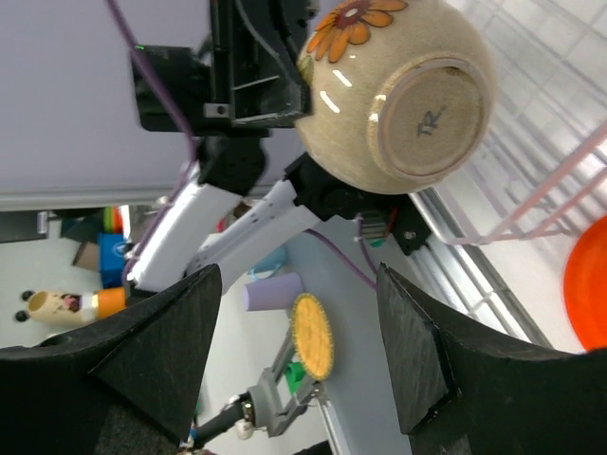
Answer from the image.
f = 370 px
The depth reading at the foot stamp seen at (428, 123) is 17.8 centimeters.
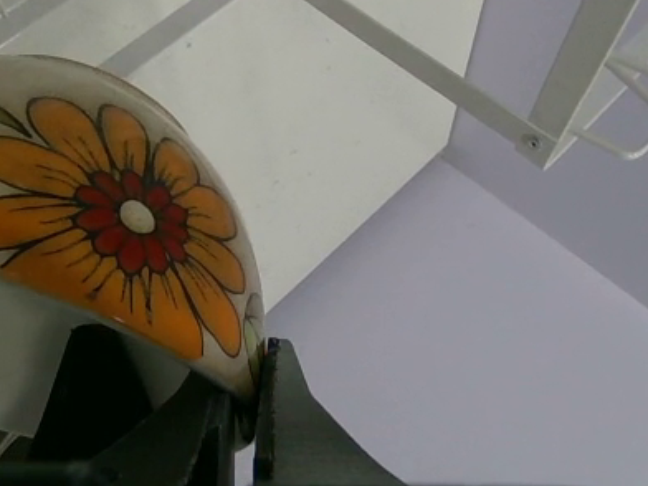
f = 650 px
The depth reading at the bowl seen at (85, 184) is 10.0 centimeters.
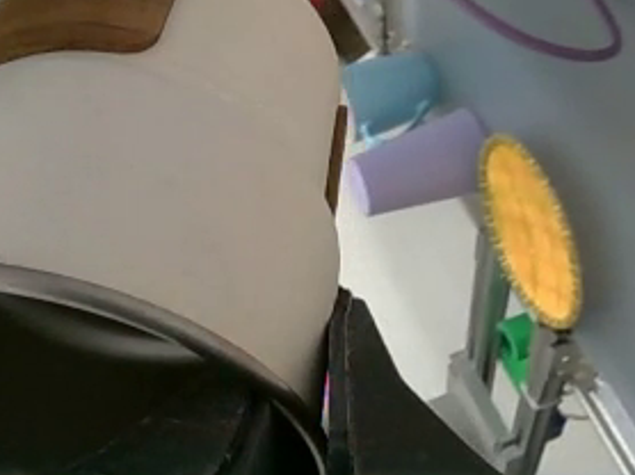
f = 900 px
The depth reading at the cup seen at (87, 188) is 10.8 centimeters.
